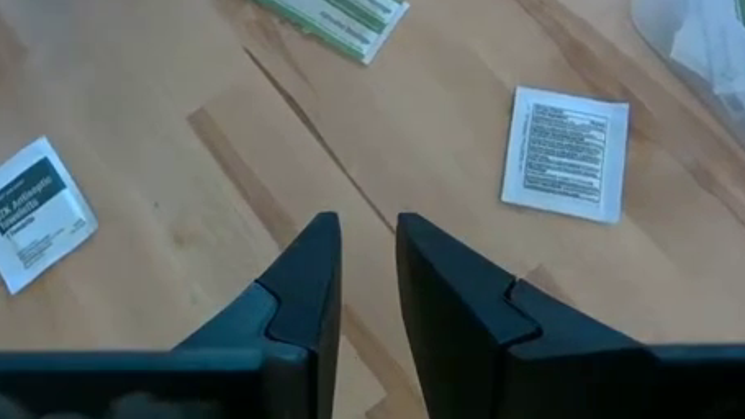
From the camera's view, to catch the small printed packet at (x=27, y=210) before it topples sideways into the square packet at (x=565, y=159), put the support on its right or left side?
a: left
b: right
b
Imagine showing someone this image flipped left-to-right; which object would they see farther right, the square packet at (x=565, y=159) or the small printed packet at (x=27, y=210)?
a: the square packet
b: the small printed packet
b
